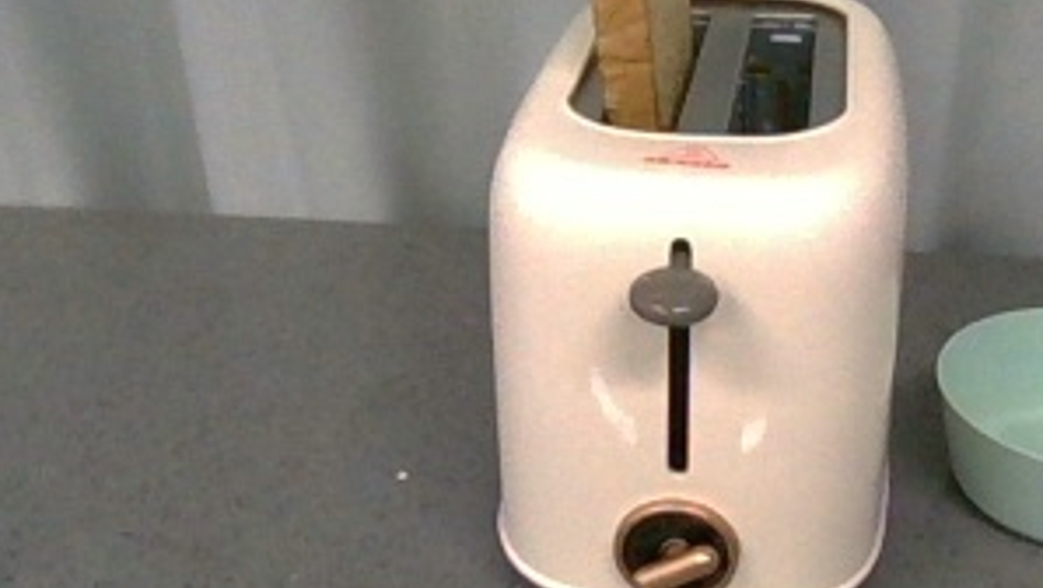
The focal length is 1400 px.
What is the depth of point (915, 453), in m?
0.573
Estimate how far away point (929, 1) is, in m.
0.671
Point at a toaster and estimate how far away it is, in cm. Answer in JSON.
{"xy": [694, 281], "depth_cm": 38.1}
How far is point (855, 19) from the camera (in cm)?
51.9
